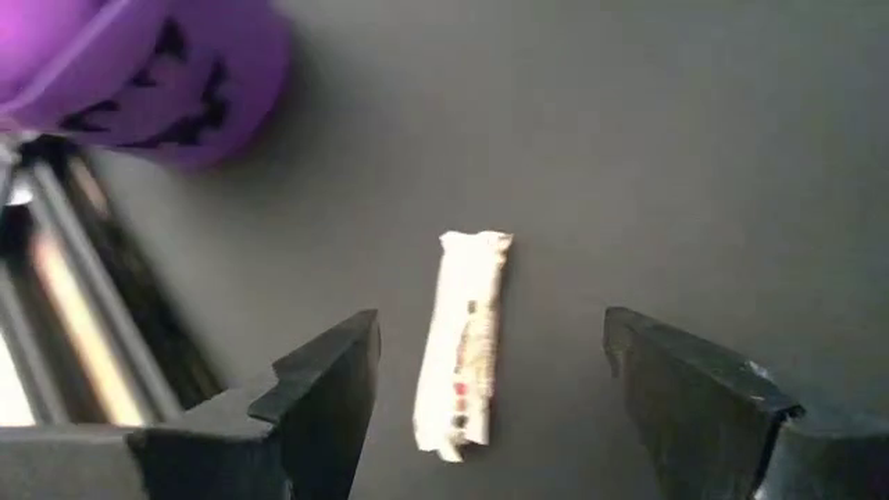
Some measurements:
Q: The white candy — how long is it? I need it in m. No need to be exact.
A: 0.08 m
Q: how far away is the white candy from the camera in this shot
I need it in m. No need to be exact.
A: 0.15 m
